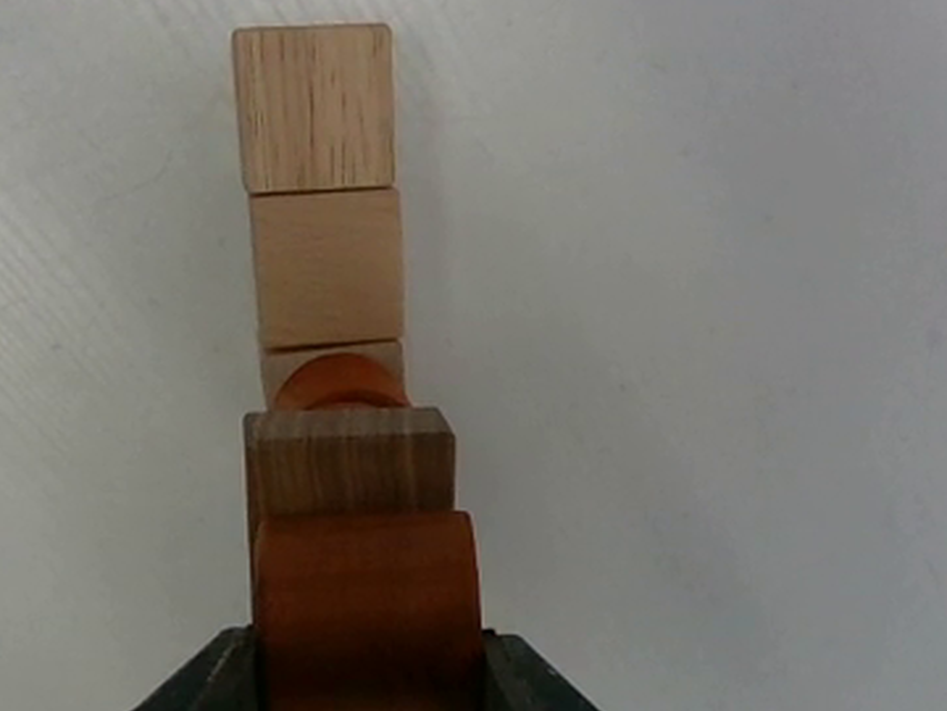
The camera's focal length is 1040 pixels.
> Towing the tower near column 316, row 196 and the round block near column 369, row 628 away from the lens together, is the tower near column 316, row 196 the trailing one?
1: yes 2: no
2
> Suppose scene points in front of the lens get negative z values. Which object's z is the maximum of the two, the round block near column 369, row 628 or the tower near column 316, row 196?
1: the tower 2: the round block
2
